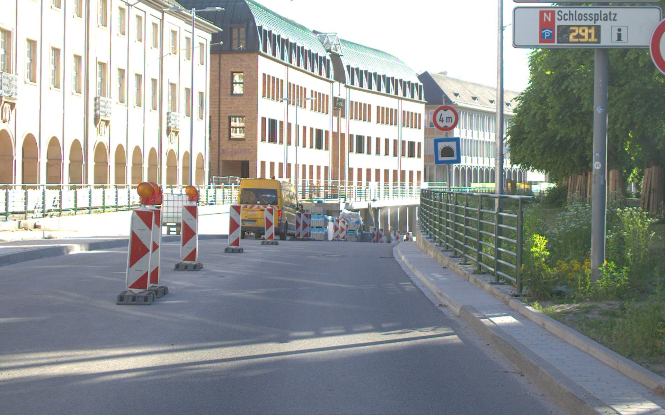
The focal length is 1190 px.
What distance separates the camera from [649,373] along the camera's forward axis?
874 centimetres

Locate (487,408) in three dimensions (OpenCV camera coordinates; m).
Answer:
(1.11, 1.45, 8.44)

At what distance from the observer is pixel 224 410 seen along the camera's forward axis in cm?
810

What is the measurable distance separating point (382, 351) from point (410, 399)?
2544 millimetres

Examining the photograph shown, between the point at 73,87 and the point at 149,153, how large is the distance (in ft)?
47.2

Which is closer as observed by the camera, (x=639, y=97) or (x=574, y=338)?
(x=574, y=338)

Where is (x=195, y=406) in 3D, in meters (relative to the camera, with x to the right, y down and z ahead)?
(-0.94, 1.40, 8.23)

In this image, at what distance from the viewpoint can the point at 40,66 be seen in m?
56.7

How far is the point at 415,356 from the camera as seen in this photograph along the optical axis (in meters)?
11.1

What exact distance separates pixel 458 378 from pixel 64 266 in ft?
41.8

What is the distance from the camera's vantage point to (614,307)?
1371 centimetres

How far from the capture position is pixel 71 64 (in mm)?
60308

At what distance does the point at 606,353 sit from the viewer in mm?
9870

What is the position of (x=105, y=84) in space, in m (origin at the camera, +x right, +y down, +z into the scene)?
(-12.39, -6.48, 65.25)

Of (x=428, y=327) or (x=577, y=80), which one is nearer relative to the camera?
(x=428, y=327)

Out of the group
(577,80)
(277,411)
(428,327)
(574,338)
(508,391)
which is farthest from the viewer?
(577,80)

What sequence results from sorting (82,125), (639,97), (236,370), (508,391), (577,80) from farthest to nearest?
(82,125)
(577,80)
(639,97)
(236,370)
(508,391)

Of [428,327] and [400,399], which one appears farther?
[428,327]

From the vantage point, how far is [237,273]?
20677 mm

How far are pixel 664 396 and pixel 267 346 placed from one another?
14.7 ft

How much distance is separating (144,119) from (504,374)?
6440cm

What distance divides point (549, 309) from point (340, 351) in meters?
3.22

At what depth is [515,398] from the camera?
896cm
